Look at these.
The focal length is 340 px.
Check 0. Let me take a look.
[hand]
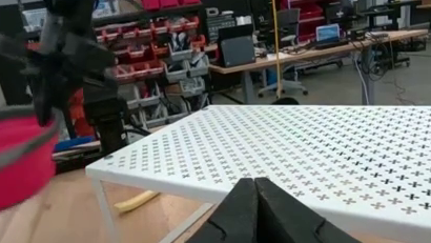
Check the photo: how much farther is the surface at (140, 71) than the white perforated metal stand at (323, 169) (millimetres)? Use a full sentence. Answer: The distance from the camera to the surface at (140, 71) exceeds that to the white perforated metal stand at (323, 169) by 2069 millimetres.
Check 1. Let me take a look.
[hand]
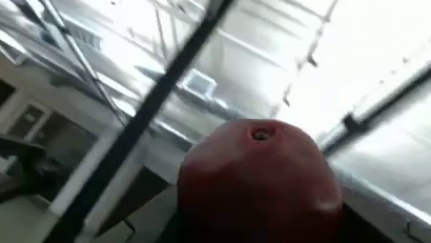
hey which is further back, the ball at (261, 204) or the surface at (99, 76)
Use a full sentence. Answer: Checking the ball at (261, 204) against the surface at (99, 76), the farther from the camera turns out to be the surface at (99, 76).
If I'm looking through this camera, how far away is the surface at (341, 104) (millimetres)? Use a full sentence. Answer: The distance between the lens and the surface at (341, 104) is 3581 millimetres.
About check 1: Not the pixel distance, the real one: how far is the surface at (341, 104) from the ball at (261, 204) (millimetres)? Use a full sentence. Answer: Taking depth into account, the surface at (341, 104) and the ball at (261, 204) are 3753 millimetres apart.
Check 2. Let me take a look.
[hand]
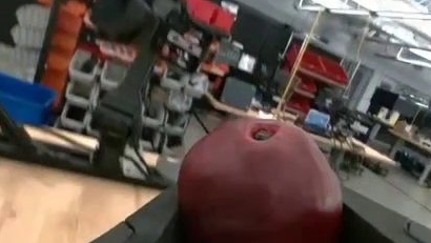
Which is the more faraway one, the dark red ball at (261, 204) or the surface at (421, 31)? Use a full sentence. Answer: Between the dark red ball at (261, 204) and the surface at (421, 31), the one lying at greater depth is the surface at (421, 31).
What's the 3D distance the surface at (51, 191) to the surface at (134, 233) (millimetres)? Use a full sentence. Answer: Taking depth into account, the surface at (51, 191) and the surface at (134, 233) are 555 millimetres apart.
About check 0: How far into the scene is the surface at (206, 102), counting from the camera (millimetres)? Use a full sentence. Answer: The z-distance from the camera to the surface at (206, 102) is 2436 millimetres.
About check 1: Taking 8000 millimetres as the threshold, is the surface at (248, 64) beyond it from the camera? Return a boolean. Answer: False
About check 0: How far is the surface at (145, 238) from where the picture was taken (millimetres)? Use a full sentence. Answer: The z-distance from the camera to the surface at (145, 238) is 441 millimetres.
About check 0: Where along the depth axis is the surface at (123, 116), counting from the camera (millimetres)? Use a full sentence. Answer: The estimated depth of the surface at (123, 116) from the camera is 743 millimetres.
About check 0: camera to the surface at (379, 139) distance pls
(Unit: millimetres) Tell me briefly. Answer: The scene depth at the surface at (379, 139) is 285 millimetres.
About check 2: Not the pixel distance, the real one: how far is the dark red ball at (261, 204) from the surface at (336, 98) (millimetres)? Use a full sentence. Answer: The dark red ball at (261, 204) and the surface at (336, 98) are 5657 millimetres apart.
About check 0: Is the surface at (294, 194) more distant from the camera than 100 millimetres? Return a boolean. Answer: True
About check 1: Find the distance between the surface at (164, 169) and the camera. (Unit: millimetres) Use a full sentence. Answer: The surface at (164, 169) lies at roughly 5551 millimetres from the camera.
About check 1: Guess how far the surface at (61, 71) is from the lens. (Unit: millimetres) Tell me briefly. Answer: The scene depth at the surface at (61, 71) is 5769 millimetres.
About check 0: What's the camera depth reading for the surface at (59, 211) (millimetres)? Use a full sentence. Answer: Seen from the camera, the surface at (59, 211) lies at a depth of 550 millimetres.
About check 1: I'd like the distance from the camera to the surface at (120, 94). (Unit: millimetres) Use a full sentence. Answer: The range from the camera to the surface at (120, 94) is 5821 millimetres.
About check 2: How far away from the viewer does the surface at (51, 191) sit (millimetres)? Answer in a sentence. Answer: The camera's distance to the surface at (51, 191) comes out to 552 millimetres.
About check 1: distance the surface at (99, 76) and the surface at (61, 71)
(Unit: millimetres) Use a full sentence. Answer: Measured in 3D, the distance from the surface at (99, 76) to the surface at (61, 71) is 744 millimetres.
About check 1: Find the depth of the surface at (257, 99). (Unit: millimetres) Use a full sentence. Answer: The surface at (257, 99) appears at a camera distance of 4366 millimetres.
